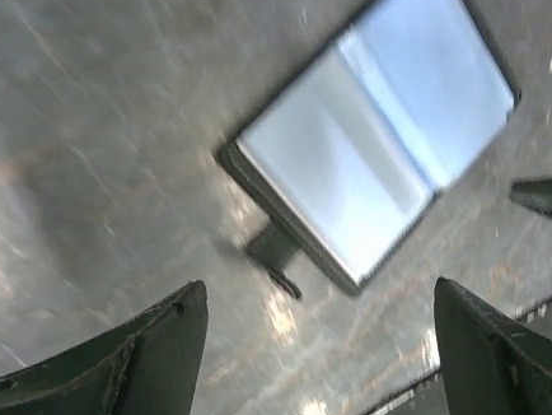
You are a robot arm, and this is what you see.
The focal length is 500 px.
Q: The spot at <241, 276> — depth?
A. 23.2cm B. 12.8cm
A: A
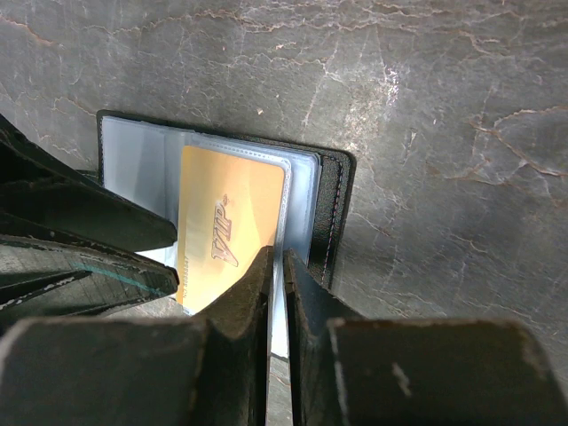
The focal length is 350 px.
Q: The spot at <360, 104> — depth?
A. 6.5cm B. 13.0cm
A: B
